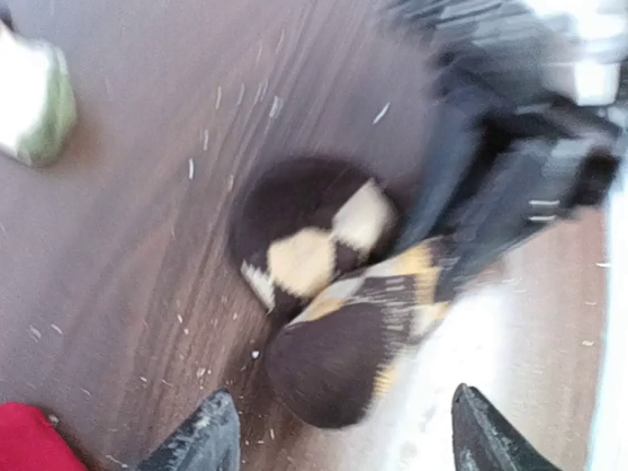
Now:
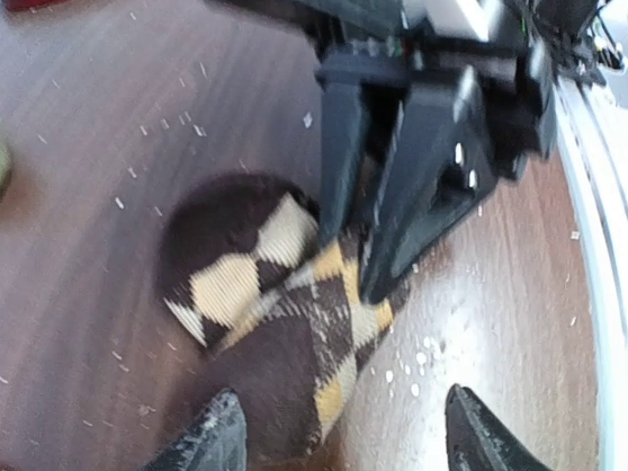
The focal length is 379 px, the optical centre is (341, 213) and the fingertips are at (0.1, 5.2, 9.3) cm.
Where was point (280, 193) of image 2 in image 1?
[359, 182]
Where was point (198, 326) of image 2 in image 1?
[269, 295]
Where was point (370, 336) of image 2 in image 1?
[424, 330]
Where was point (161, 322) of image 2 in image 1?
[227, 289]
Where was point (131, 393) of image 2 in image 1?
[189, 355]
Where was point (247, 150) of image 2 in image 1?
[322, 134]
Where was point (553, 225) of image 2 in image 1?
[586, 253]
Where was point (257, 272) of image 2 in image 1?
[333, 252]
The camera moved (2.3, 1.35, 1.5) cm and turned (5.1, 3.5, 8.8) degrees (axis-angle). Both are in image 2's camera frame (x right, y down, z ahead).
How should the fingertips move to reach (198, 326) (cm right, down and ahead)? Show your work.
Same point in image 1: (269, 295)
Lens distortion: too large to triangulate
Depth by eye ≈ 15.0 cm
Right of the camera ≈ -6.1 cm
Down from the camera ≈ 4.8 cm
From the fingertips = (right, down, depth) − fingertips = (-6.1, 4.8, 15.0) − (0.1, 5.2, 9.3) = (-6.2, -0.4, 5.7) cm
Between the fingers? no
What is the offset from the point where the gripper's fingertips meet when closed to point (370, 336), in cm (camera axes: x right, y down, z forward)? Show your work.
Same point in image 1: (424, 330)
Lens distortion: too large to triangulate
Depth by eye ≈ 13.8 cm
Right of the camera = (x − centre x) × depth ÷ focal length = (370 − 341) × 13.8 ÷ 379 = 1.1 cm
Down from the camera = (y − centre y) × depth ÷ focal length = (336 − 213) × 13.8 ÷ 379 = 4.5 cm
From the fingertips = (right, down, depth) − fingertips = (1.1, 4.5, 13.8) − (0.1, 5.2, 9.3) = (1.0, -0.7, 4.5) cm
Between the fingers? no
